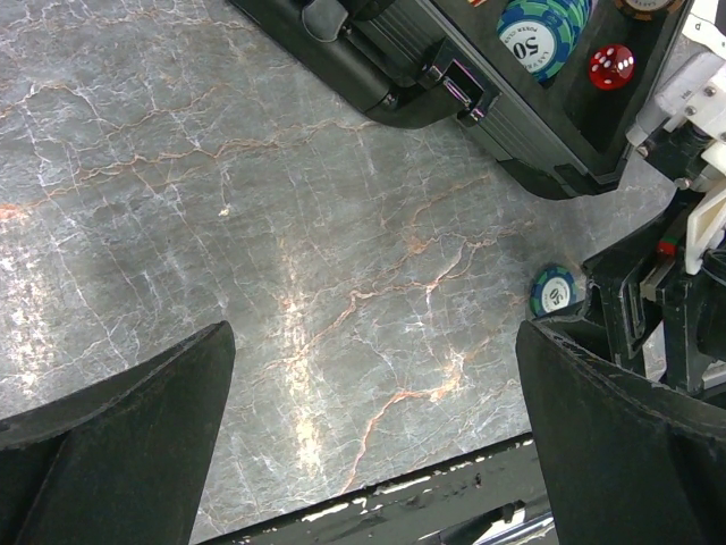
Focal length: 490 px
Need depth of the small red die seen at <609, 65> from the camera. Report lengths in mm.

264 millimeters

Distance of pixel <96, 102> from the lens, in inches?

8.2 inches

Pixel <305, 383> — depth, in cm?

25.9 centimeters

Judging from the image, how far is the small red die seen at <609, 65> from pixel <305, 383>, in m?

0.239 meters

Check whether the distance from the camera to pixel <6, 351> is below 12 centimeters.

no

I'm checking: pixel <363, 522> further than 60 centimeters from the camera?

no

